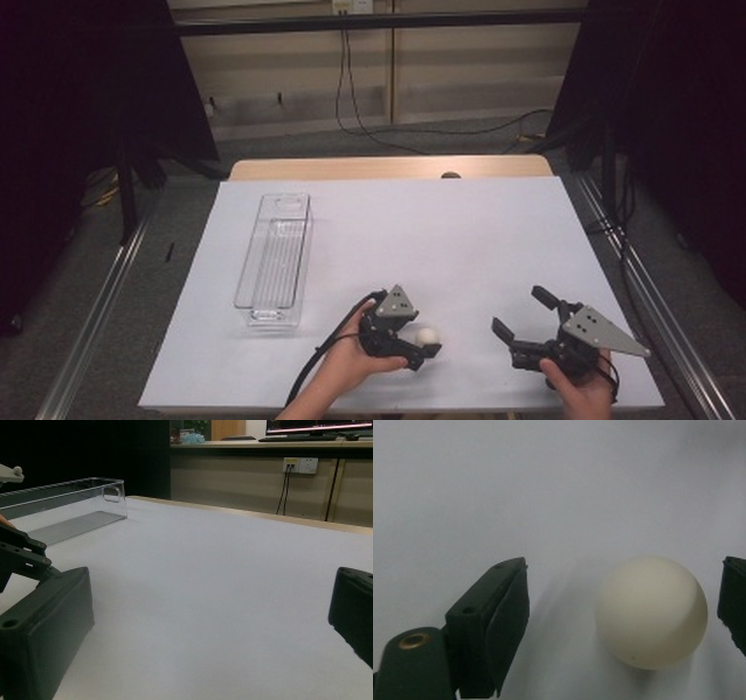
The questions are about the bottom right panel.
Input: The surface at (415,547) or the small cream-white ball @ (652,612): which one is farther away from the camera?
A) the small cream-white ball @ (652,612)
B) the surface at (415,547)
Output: B)
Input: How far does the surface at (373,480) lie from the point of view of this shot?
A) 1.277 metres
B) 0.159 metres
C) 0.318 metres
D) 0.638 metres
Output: B)
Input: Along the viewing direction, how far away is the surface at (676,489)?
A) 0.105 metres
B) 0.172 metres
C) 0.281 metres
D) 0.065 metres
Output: B)
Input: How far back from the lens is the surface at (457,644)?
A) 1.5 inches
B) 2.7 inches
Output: B)
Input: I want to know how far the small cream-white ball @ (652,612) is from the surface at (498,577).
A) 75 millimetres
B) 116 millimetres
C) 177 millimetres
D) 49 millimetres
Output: D)
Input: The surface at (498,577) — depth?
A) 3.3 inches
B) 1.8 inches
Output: A)
